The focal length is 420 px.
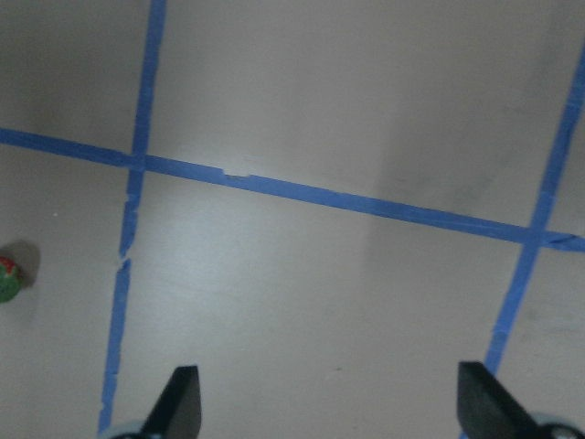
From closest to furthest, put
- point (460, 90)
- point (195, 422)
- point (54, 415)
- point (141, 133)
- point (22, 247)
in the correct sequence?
point (195, 422), point (460, 90), point (141, 133), point (22, 247), point (54, 415)

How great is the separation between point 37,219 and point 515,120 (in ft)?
0.986

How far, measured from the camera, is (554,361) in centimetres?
26.4

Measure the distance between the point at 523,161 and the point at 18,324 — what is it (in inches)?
13.52

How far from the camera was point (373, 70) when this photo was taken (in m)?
0.242

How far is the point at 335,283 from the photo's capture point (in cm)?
26.8

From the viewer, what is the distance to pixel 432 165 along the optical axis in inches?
9.80

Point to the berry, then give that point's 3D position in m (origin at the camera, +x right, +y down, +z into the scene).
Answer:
(8, 278), at (-0.187, 0.038, 0.277)

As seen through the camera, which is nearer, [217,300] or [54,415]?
[217,300]

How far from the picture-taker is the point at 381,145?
250 millimetres

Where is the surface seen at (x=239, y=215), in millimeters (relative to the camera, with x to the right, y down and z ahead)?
(-33, -3, 265)

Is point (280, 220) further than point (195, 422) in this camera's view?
Yes

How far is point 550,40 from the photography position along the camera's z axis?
0.231 meters

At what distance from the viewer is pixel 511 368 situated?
0.268 metres

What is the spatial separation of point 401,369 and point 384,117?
0.159m

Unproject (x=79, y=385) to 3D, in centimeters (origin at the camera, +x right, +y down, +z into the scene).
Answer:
(-15.1, 11.6, 29.7)

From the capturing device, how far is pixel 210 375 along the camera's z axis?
0.287 meters
